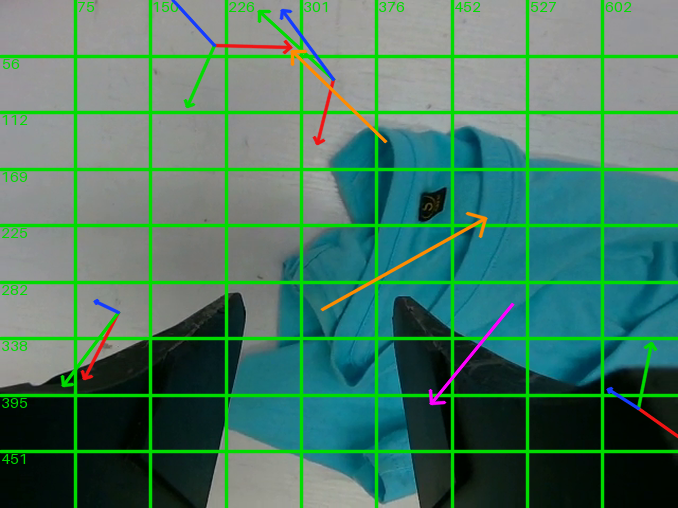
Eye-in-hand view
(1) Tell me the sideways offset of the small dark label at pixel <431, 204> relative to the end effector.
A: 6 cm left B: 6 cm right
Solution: B: 6 cm right
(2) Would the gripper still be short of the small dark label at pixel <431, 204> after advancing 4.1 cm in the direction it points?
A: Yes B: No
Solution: A: Yes
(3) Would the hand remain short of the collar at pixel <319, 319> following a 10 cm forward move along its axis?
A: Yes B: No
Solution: B: No
